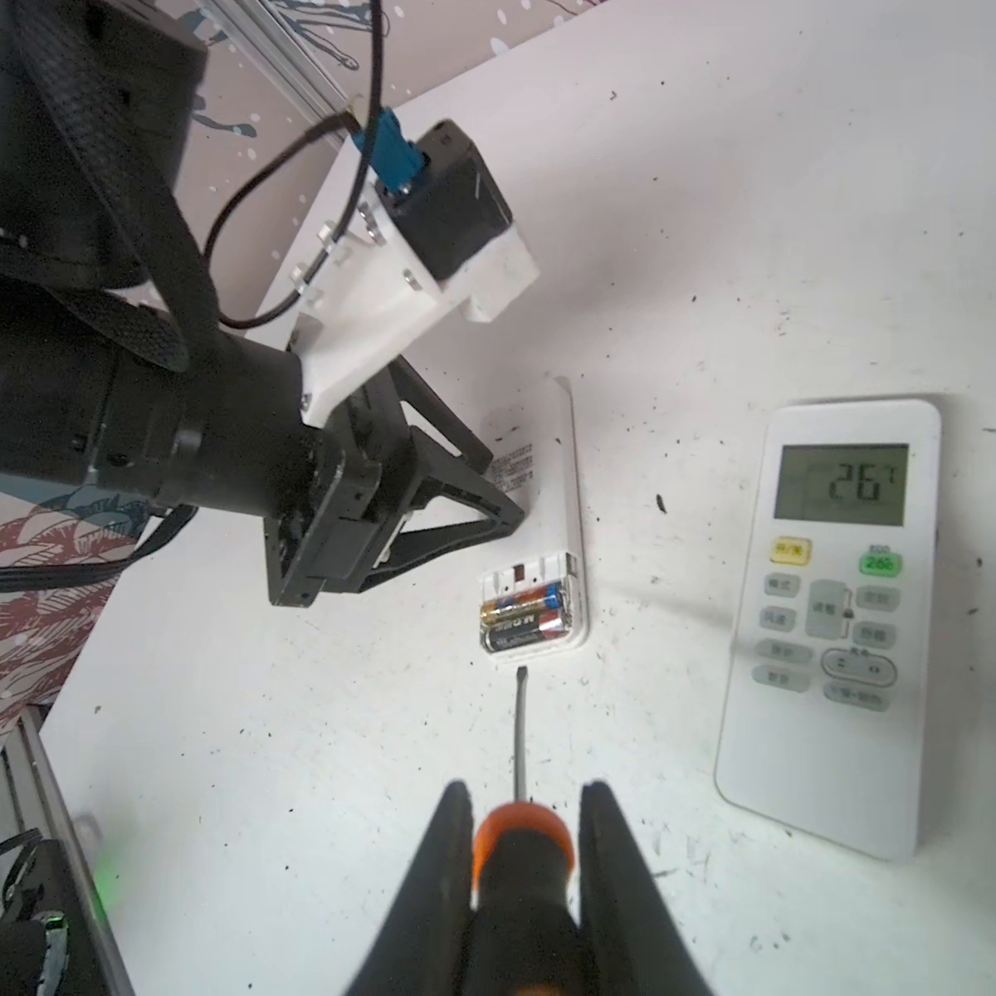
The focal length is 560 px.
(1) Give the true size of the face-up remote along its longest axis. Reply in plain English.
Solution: I'd put the face-up remote at 128 millimetres.
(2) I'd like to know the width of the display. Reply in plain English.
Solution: I'd estimate 25 millimetres.
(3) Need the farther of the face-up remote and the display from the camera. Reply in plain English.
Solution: The display is the farther one.
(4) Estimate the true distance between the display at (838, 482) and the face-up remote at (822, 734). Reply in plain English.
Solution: My estimate is 76 millimetres.
